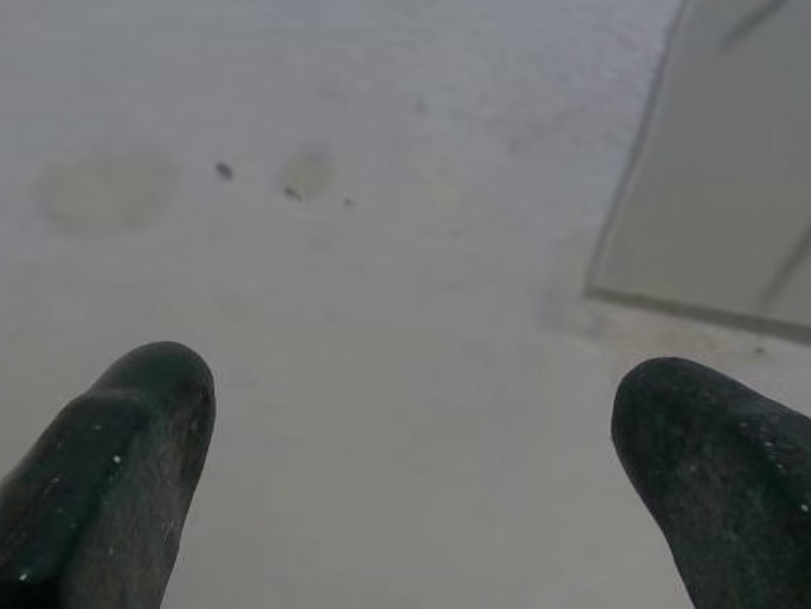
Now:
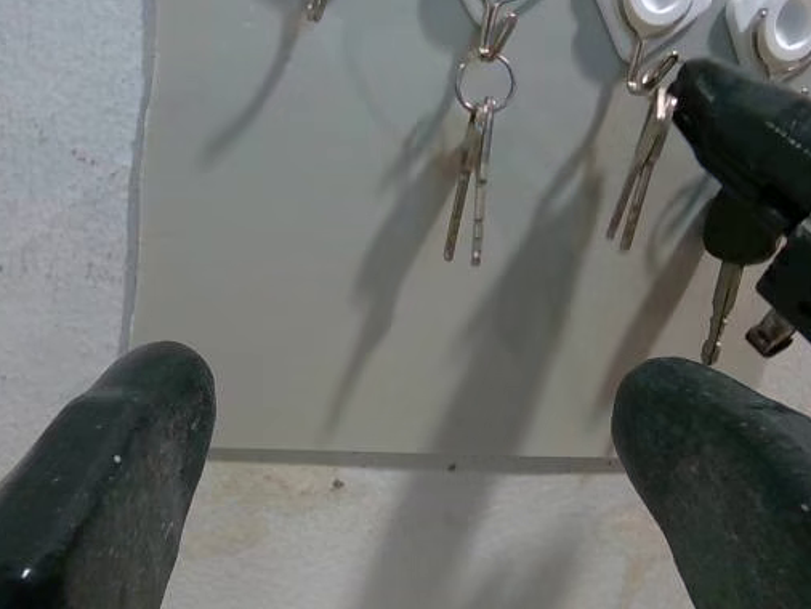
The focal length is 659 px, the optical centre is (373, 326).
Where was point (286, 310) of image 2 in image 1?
[758, 184]
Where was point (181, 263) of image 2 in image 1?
[680, 136]
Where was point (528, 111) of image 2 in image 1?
out of view
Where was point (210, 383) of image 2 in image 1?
on the gripper
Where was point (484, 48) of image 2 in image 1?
out of view
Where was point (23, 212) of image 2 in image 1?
[570, 86]
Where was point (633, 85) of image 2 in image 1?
out of view
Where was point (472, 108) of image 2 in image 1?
out of view
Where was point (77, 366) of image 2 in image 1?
[576, 216]
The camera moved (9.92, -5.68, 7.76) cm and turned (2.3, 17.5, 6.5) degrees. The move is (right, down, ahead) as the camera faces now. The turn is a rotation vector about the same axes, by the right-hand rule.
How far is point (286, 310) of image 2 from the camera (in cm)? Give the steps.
Same point in image 1: (758, 184)
Lens distortion: small
Without the rotation = (758, 184) rotated by (-2.3, -17.5, -6.5) degrees = (507, 199)
Shift in x = 507 - 286 = 221 px
Pixels from centre = 507 - 373 = 134 px
Depth = (focal length * move right - pixels from centre * move ahead) / shift = (659 * 9.92 - 134 * 7.76) / 221 = (6537.28 - 1039.84) / 221 = 5497.44 / 221 = 24.9 cm
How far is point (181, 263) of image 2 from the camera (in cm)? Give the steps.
Same point in image 1: (680, 136)
Lens distortion: small
Without the rotation = (680, 136) rotated by (-2.3, -17.5, -6.5) degrees = (439, 159)
Shift in x = 439 - 181 = 258 px
Pixels from centre = 439 - 373 = 66 px
Depth = (focal length * move right - pixels from centre * move ahead) / shift = (659 * 9.92 - 66 * 7.76) / 258 = (6537.28 - 512.16) / 258 = 6025.12 / 258 = 23.4 cm
